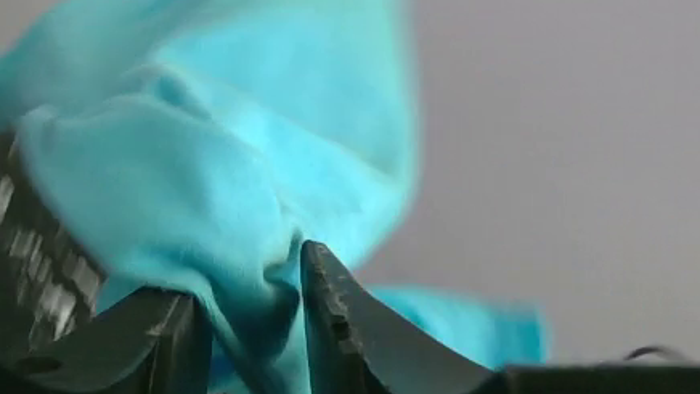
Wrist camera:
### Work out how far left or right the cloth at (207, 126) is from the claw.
11 millimeters left

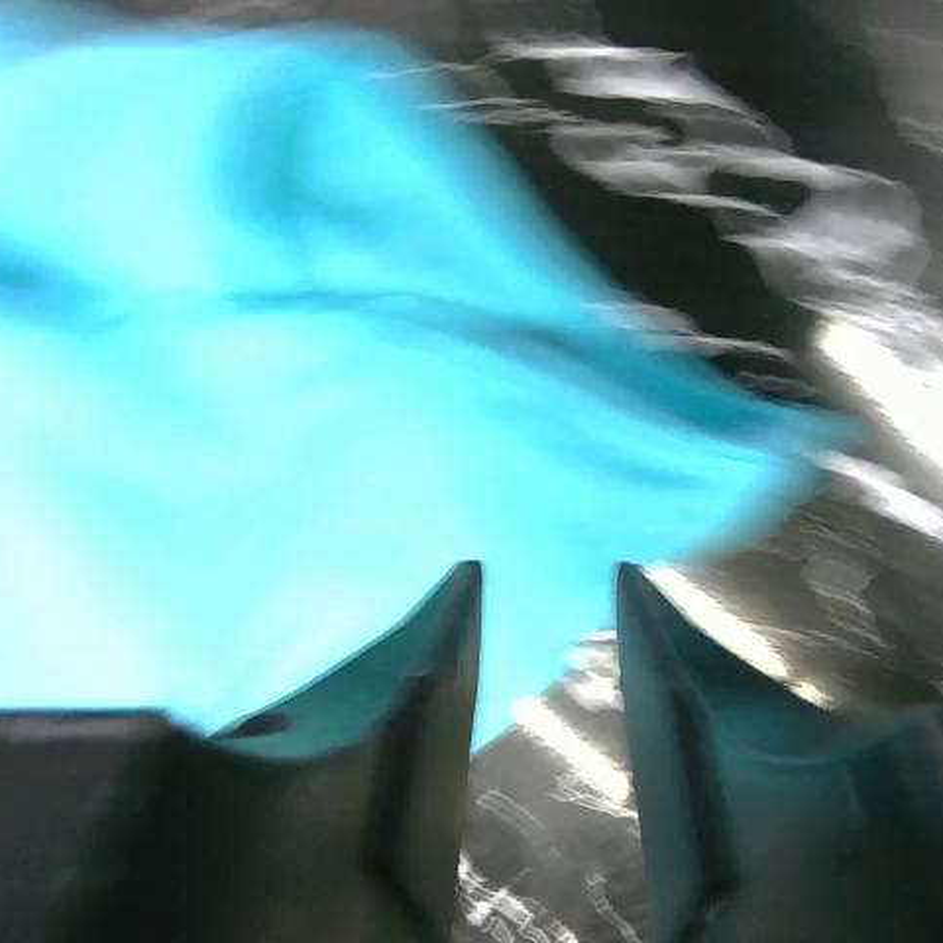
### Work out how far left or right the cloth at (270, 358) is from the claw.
87 millimeters left

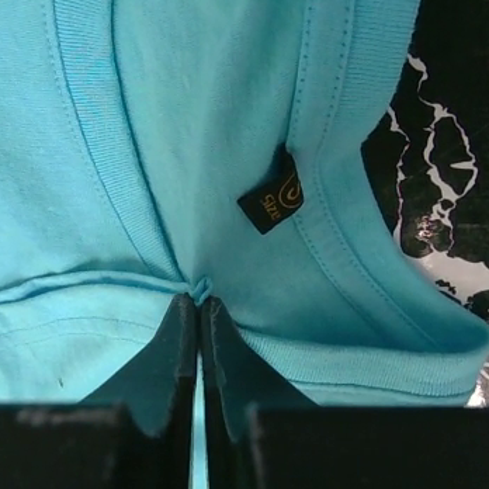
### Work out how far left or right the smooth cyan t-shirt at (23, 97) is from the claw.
52 millimeters left

